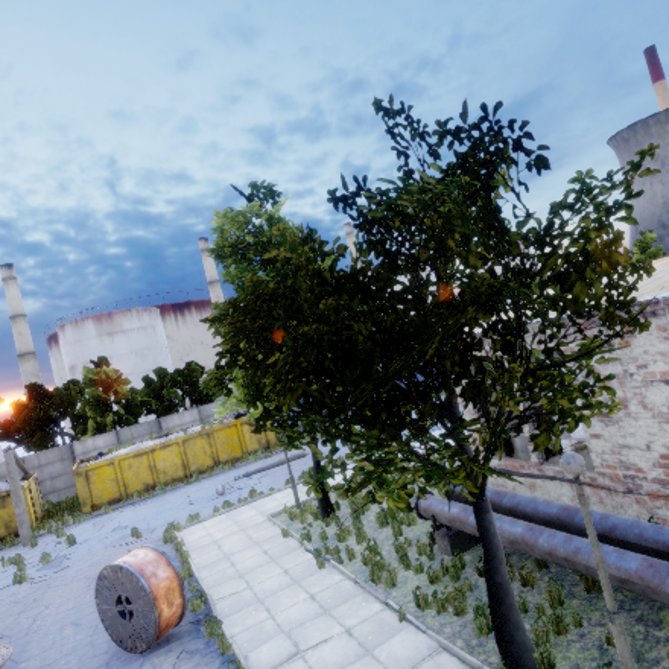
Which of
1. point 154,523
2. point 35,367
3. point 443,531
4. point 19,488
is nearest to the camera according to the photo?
point 443,531

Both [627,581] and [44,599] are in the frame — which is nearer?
[627,581]

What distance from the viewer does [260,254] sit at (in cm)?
1627

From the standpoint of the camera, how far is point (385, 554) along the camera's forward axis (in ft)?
43.0

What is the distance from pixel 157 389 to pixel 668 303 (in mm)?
38656

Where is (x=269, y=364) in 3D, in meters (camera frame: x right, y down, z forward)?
(-0.83, 0.37, 6.40)

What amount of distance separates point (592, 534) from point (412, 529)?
27.2 ft

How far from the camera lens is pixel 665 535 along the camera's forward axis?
8.04m

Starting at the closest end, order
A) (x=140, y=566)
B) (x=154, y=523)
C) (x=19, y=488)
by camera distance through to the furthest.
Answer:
(x=140, y=566) < (x=154, y=523) < (x=19, y=488)

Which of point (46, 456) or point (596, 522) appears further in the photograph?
point (46, 456)

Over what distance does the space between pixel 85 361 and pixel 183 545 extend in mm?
52674

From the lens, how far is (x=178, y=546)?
1777cm

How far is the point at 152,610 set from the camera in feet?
36.5

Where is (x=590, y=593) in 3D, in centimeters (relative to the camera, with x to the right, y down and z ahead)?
(481, 483, 913)

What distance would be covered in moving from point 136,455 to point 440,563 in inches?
896

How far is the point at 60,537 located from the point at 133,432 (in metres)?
12.3

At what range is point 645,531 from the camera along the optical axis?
27.4 ft

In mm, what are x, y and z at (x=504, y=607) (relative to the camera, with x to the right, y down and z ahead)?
(2657, 4243, 7665)

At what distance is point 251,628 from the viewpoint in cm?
1125

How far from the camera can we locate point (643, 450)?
10.4 metres

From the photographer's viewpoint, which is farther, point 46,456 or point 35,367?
point 35,367

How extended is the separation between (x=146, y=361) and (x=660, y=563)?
65565mm

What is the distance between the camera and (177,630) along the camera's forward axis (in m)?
12.1
